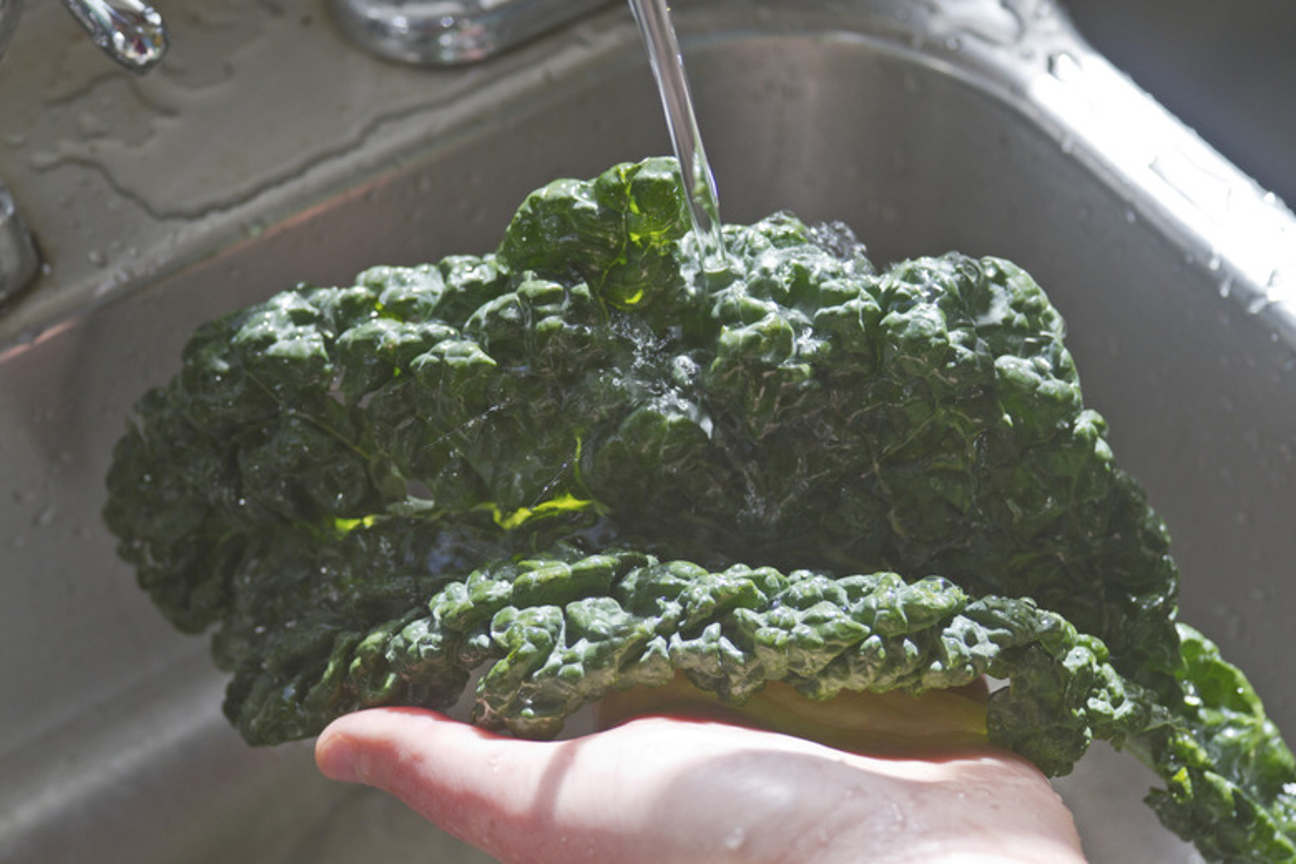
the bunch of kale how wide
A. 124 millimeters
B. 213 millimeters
A
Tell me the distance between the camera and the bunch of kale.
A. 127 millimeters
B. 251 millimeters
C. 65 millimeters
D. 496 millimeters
D
